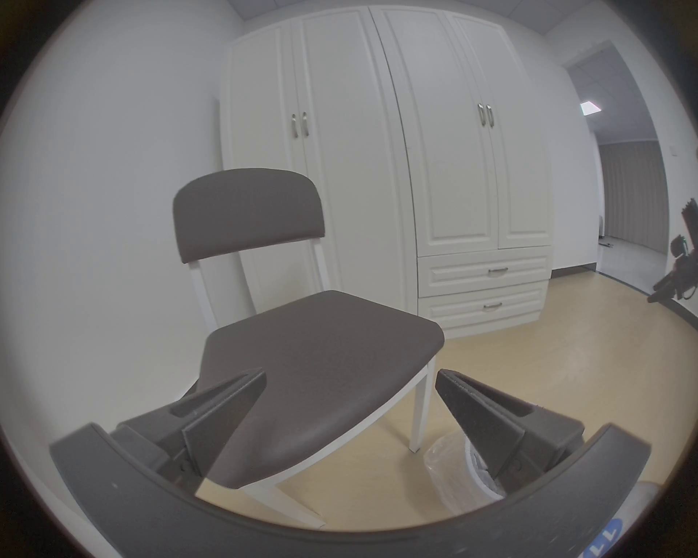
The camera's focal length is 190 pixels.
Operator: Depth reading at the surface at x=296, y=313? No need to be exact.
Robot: 41 centimetres
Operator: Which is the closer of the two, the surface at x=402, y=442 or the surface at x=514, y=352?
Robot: the surface at x=402, y=442
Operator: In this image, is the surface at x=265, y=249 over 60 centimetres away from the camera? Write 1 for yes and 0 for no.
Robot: 1
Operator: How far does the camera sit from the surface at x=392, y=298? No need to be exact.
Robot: 82 centimetres
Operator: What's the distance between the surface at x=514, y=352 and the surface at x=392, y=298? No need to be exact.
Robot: 65 centimetres
